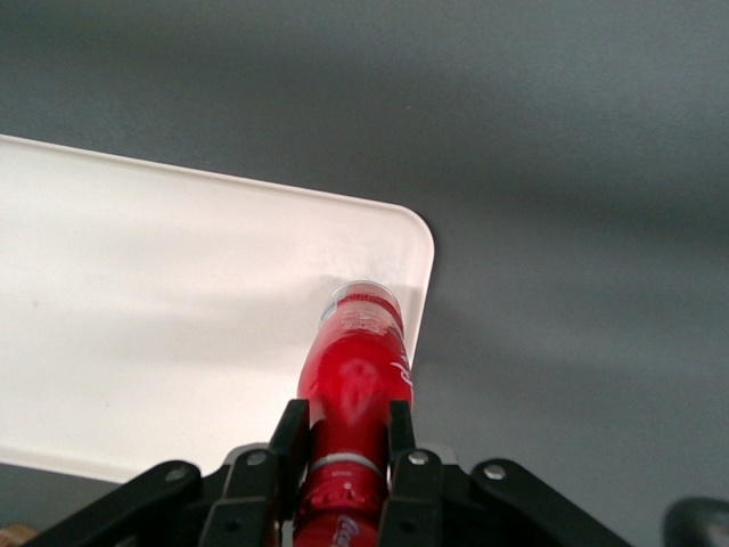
Question: Nearer to camera: the tray at (171,331), or the red bottle at (355,365)? Tell me briefly.
Answer: Looks like the red bottle.

Question: From where this photo was taken, how far away is the spot at pixel (437,302) in cm? Tell me briefly.
Answer: 34.8 cm.

Question: Tell me which of the spot at pixel (128,375) and the spot at pixel (409,396) is more distant from the lens. Tell me briefly.
Answer: The spot at pixel (128,375) is more distant.

Question: If I'm looking through this camera, how far away is the spot at pixel (29,251) in cm? Tell me briefly.
Answer: Roughly 34.7 cm from the viewpoint.

Question: does the spot at pixel (519,38) exceed 19 cm in distance from the camera
Answer: yes

Question: What is the distance between the camera and the spot at pixel (354,106) in cm? Tell me briefly.
Answer: That's 32.6 cm.

Question: distance camera the spot at pixel (189,132)
Measure in cm. Tell me briefly.
Answer: 33.1 cm, roughly.

